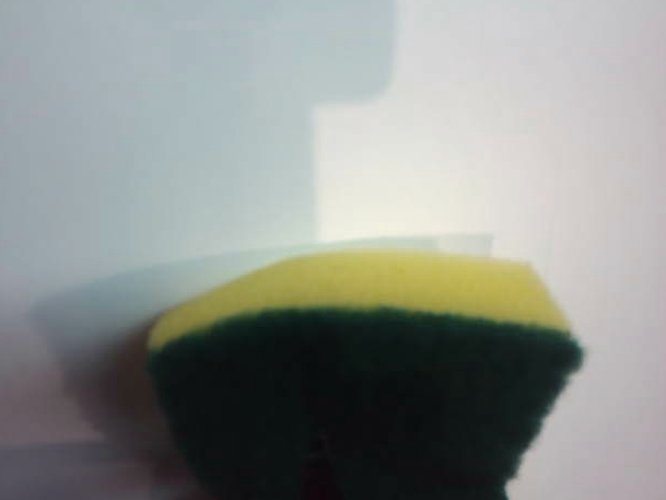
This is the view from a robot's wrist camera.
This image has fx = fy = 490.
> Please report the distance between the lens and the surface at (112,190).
about 7.8 cm
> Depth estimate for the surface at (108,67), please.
about 7.4 cm
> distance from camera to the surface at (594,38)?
about 10.5 cm
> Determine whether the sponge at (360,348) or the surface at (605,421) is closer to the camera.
the sponge at (360,348)
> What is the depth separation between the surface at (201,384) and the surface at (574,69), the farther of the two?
about 3.1 cm
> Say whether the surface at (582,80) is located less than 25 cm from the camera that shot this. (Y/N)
Y
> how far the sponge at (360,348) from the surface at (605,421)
about 9.8 cm
